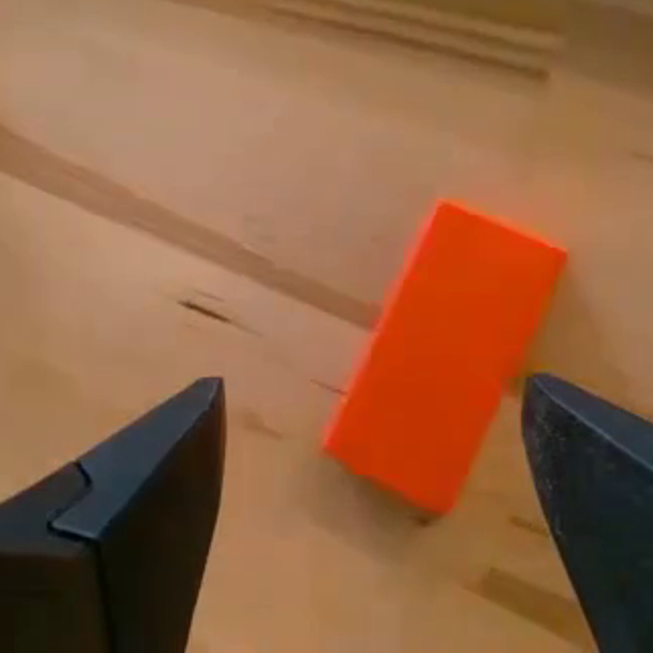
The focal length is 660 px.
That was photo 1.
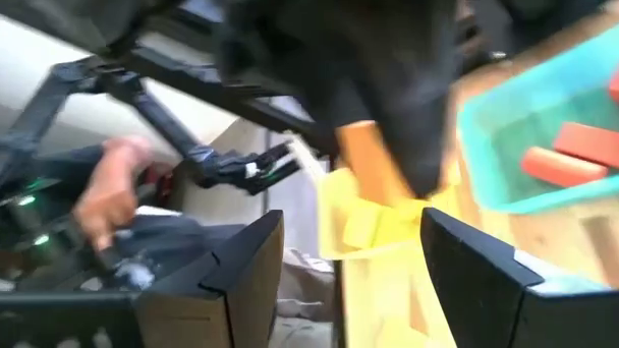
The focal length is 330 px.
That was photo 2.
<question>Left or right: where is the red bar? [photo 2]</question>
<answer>right</answer>
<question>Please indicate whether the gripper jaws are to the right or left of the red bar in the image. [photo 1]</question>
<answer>left</answer>
